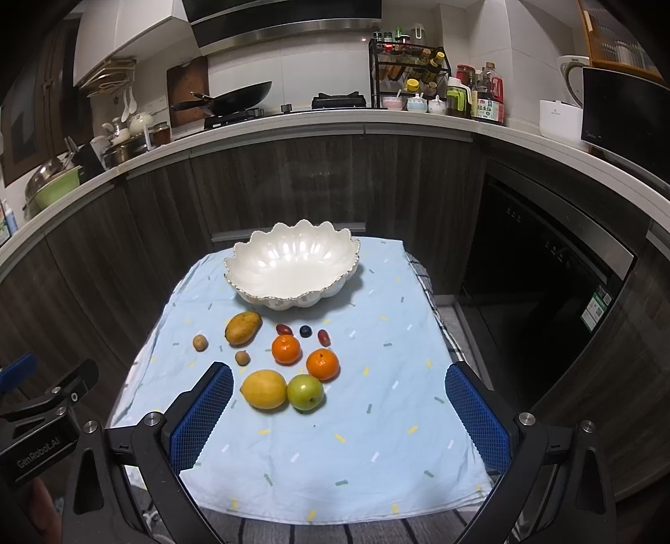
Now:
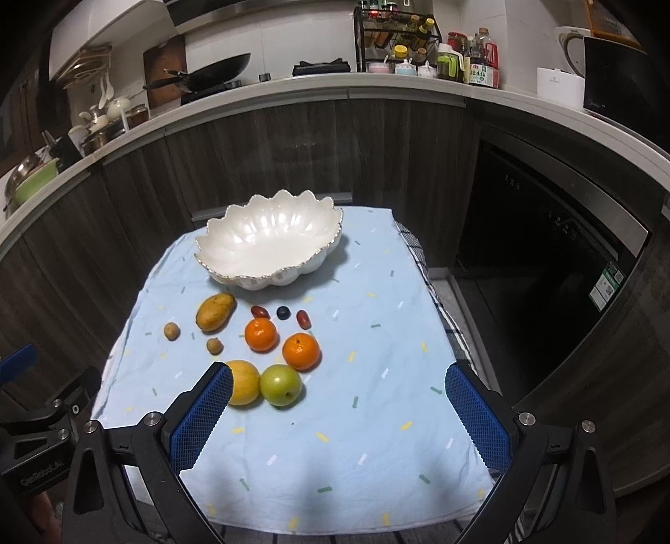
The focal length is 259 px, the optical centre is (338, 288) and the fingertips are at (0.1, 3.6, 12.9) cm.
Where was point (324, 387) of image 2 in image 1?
[342, 396]
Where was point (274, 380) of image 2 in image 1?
[300, 387]
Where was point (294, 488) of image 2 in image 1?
[314, 482]
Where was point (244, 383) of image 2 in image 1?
[273, 389]
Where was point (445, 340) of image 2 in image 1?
[448, 358]
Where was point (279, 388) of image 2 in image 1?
[304, 394]
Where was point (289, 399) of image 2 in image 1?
[312, 405]
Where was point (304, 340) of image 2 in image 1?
[326, 354]
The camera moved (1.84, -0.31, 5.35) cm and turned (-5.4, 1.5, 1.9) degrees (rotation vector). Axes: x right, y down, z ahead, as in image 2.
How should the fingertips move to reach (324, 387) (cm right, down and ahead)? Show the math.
Same point in image 1: (342, 396)
Lens distortion: too large to triangulate
Depth ~ 29.8 cm
Right of the camera ~ -1.7 cm
Down from the camera ~ 12.0 cm
From the fingertips = (right, down, depth) - fingertips = (-1.7, 12.0, 29.8) - (0.1, 3.6, 12.9) = (-1.8, 8.4, 16.9) cm
If I closed now, would that point be between the fingertips? no
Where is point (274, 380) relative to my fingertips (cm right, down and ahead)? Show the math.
Same point in image 1: (300, 387)
Lens distortion: too large to triangulate
Depth ~ 26.4 cm
Right of the camera ~ -7.0 cm
Down from the camera ~ 10.1 cm
From the fingertips = (right, down, depth) - fingertips = (-7.0, 10.1, 26.4) - (0.1, 3.6, 12.9) = (-7.1, 6.5, 13.5) cm
If I closed now, would that point be between the fingertips? no
